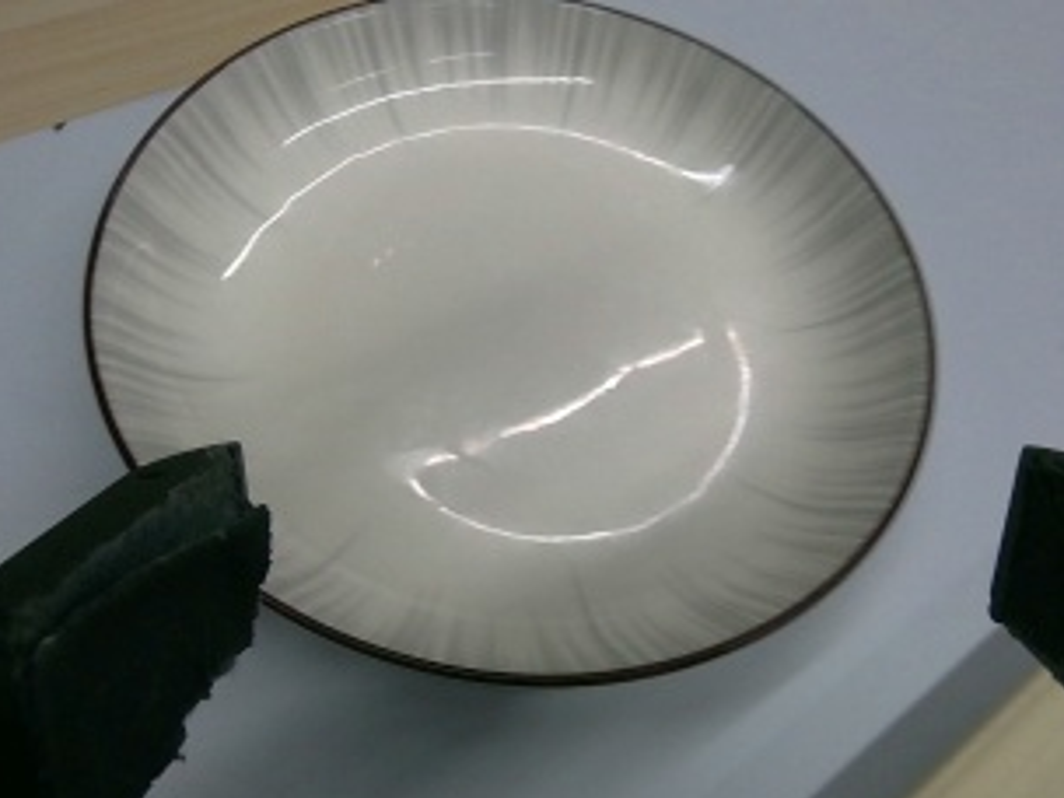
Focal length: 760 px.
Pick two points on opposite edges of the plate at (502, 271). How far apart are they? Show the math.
Real size ≈ 17.6 cm
Edges: (89, 341), (929, 341)
Size in the image = 929 - 89 = 840 px
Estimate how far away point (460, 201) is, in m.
0.206
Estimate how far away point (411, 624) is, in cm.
14.5
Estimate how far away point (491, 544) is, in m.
0.171
